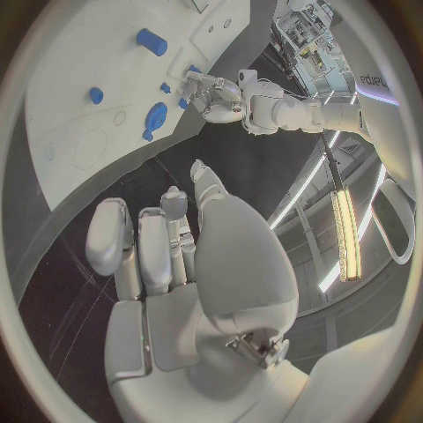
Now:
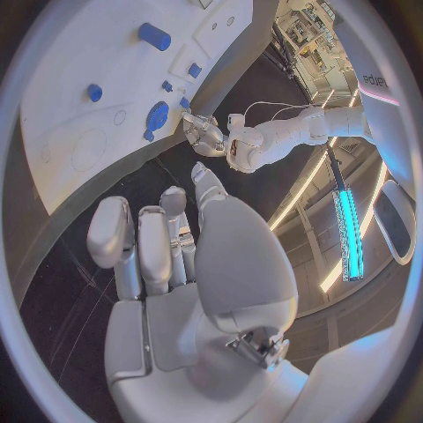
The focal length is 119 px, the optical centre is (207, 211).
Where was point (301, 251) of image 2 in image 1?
[301, 251]
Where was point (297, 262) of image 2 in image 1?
[296, 262]
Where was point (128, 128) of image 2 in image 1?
[128, 128]
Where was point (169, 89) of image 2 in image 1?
[167, 90]
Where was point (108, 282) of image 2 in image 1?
[108, 279]
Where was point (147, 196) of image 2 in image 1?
[147, 195]
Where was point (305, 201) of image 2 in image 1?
[304, 201]
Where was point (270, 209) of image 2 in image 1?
[269, 208]
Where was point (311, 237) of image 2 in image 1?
[310, 237]
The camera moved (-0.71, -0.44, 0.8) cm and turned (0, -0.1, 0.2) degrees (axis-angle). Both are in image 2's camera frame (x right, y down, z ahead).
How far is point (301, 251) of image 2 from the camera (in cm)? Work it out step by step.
In image 1: (301, 251)
Lens distortion: too large to triangulate
Depth ≈ 227.2 cm
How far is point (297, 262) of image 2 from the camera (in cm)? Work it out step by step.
In image 1: (296, 262)
Lens distortion: too large to triangulate
Depth ≈ 230.1 cm
